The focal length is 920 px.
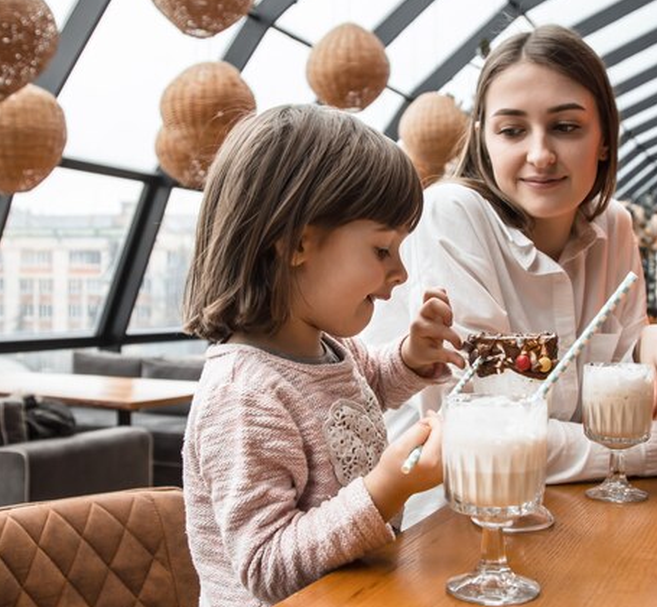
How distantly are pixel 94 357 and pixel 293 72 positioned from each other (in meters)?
3.38

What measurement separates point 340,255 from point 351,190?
0.29ft

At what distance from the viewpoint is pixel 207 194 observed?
1.28 meters

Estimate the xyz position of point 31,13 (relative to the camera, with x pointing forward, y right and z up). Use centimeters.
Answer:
(332, -105, 103)

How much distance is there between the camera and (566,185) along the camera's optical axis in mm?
1598

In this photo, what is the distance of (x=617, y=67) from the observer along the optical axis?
13256 mm

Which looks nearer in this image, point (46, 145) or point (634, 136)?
point (46, 145)

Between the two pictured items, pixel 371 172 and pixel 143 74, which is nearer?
pixel 371 172

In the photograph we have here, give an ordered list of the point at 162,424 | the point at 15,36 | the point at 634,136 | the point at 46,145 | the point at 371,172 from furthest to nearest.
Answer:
the point at 634,136
the point at 162,424
the point at 46,145
the point at 15,36
the point at 371,172

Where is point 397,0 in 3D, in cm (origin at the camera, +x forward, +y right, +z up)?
(856, 65, 282)

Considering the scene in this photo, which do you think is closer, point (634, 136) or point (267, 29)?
point (267, 29)

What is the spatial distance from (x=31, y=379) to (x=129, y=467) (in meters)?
1.90

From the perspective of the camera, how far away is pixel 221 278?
125cm

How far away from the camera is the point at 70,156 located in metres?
7.48

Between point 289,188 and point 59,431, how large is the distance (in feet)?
12.1

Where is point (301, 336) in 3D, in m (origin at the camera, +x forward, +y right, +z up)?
(1.30, -0.04, -0.05)

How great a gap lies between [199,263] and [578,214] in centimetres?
85

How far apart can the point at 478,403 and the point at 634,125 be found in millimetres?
17130

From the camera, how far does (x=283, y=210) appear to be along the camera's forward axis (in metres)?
1.19

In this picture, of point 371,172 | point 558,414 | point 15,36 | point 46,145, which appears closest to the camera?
point 371,172

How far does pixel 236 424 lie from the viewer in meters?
1.09

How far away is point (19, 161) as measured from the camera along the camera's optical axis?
4.40m

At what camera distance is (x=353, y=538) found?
1.01m
